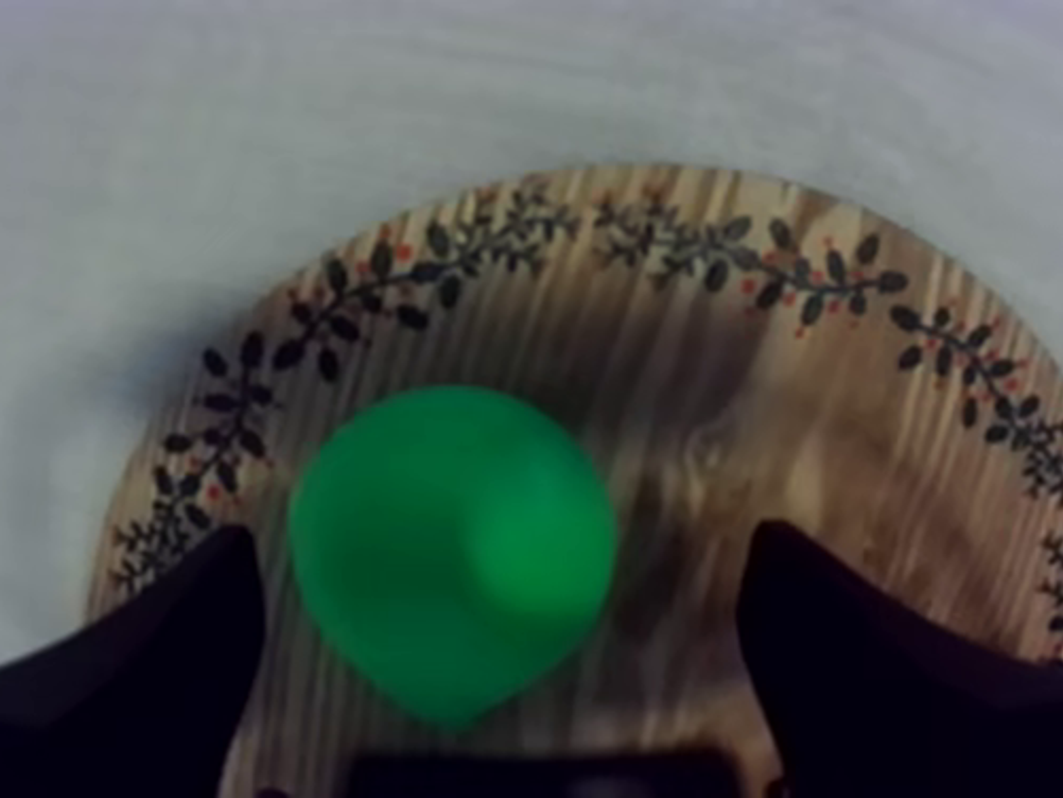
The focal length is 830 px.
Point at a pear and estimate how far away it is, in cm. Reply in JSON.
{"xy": [450, 546], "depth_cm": 16.0}
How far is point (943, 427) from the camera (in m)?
0.201
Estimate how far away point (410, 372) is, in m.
0.207
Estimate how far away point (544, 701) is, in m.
0.219
